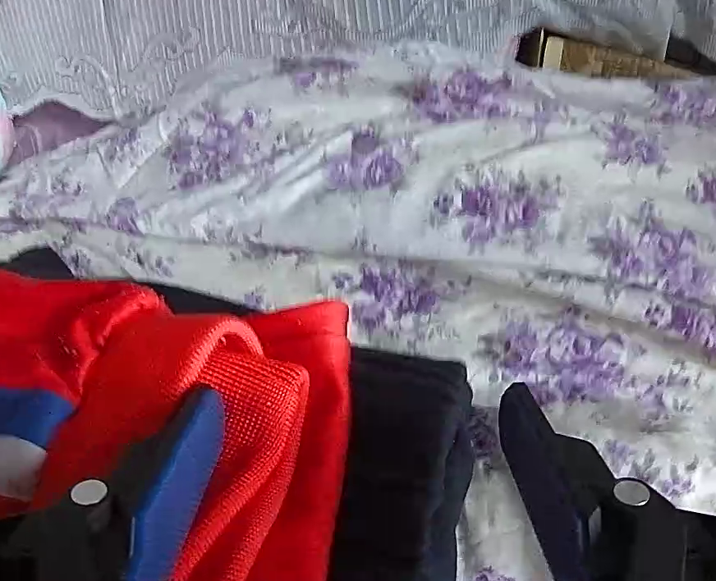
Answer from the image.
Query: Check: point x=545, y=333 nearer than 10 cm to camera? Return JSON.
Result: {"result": false}
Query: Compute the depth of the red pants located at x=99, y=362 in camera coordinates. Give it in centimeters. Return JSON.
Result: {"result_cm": 12.6}
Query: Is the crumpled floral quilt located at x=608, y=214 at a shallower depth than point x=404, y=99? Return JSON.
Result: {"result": true}
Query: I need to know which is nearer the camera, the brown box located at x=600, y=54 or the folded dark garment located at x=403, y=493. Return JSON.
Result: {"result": "folded dark garment"}
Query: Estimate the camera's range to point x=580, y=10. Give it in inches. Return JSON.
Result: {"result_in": 11.2}
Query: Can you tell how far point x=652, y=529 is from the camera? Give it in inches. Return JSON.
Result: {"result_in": 2.4}
